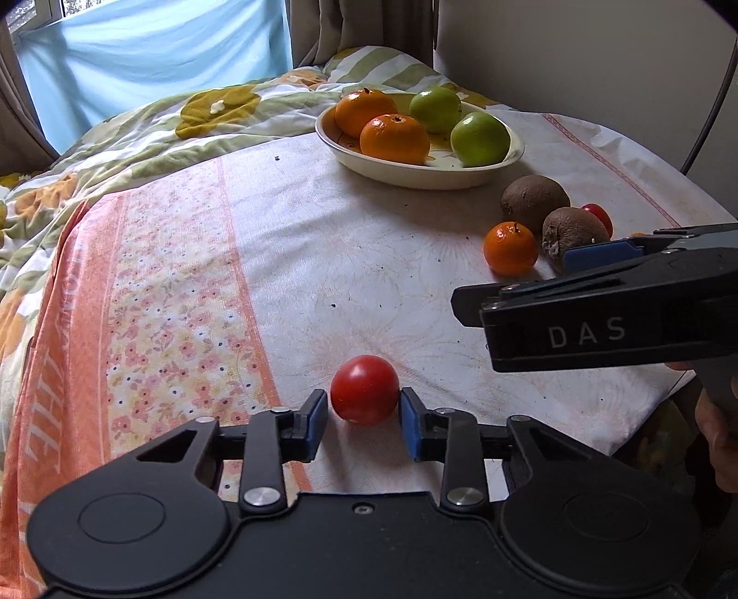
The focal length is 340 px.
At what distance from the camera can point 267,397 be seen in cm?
17.0

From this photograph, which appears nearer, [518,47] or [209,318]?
[209,318]

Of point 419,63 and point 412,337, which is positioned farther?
point 419,63

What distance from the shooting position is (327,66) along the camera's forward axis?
1.035 meters

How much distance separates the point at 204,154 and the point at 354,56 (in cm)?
69.9

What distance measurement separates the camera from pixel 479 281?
214mm

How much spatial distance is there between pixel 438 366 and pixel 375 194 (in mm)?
159

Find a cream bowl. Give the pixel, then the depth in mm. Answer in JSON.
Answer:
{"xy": [392, 171], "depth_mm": 242}

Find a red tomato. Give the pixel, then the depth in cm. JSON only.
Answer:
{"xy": [366, 390], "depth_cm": 13.9}

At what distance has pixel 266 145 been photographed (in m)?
0.334

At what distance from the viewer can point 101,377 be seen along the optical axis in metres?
0.172

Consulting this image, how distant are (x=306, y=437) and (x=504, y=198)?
0.723ft

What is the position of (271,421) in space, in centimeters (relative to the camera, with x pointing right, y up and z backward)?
(-2.7, -3.0, -9.6)

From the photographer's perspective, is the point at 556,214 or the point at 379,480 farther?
the point at 556,214

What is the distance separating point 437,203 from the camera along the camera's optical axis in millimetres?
262

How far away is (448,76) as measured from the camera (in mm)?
1176

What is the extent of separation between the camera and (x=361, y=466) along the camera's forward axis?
149mm

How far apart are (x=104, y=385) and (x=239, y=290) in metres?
0.112

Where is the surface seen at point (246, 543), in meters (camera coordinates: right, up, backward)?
(-0.020, -0.039, -0.048)
